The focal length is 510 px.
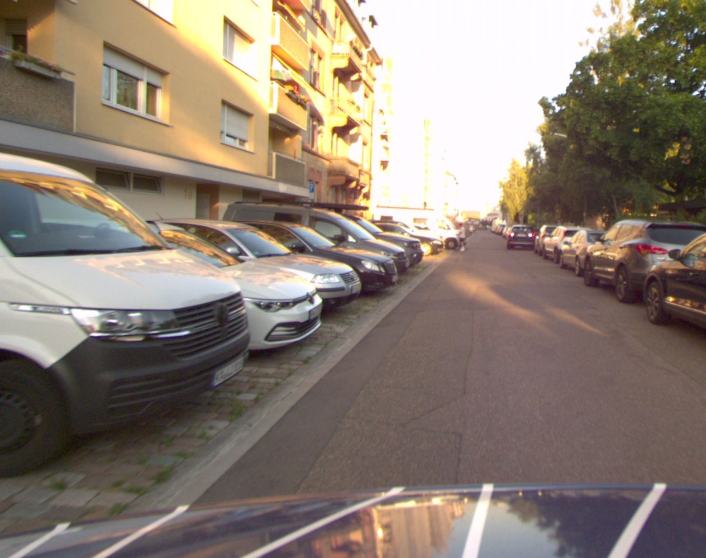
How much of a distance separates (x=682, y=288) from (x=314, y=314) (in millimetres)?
4812

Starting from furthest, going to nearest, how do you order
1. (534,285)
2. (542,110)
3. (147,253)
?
(542,110)
(534,285)
(147,253)

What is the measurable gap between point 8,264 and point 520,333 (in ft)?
19.3

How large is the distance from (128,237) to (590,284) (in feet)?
32.3

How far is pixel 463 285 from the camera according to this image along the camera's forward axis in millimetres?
13286

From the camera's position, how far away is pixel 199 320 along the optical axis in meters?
4.24

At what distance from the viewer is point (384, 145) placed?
43.6 m

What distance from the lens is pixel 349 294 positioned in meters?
8.39

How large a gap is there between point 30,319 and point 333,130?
2750 centimetres

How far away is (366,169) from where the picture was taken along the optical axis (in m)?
35.9

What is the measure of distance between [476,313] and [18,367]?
691 centimetres

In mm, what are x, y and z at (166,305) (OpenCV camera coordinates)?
(-1227, 164, 4135)

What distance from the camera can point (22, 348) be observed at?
3.53 meters

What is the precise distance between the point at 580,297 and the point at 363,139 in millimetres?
25269

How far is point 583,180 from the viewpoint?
3145 centimetres

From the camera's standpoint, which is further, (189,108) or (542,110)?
(542,110)

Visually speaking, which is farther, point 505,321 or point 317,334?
point 505,321

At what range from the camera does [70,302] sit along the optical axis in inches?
147

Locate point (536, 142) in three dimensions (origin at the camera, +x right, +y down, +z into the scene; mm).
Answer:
(22487, -16552, 57590)

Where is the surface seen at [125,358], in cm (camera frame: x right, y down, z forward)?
(-129, 47, 367)

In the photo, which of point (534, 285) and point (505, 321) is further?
point (534, 285)

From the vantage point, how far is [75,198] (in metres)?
5.13

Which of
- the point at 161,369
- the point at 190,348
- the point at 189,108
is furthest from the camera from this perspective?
the point at 189,108
